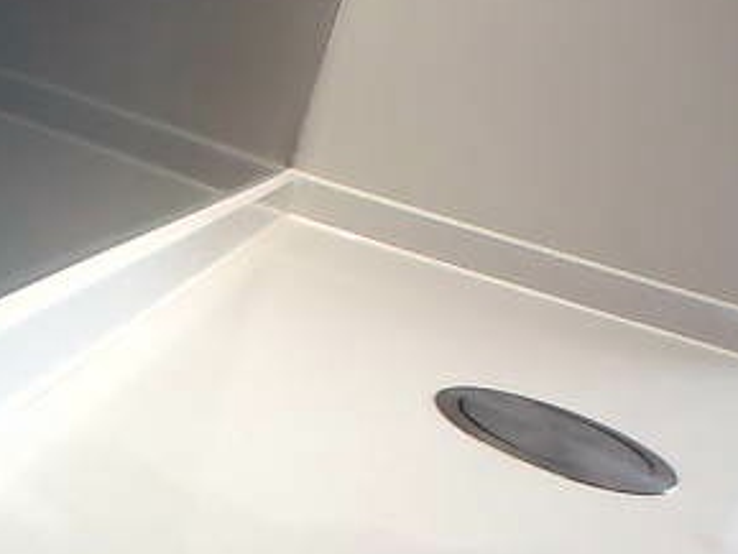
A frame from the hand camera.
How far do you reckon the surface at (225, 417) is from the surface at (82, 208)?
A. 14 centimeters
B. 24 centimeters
A.
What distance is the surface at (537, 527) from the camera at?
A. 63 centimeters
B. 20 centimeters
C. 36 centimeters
A.
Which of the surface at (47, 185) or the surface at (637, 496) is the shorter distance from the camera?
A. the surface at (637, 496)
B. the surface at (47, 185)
B.
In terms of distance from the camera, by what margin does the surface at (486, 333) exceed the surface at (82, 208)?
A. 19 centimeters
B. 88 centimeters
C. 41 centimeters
C.
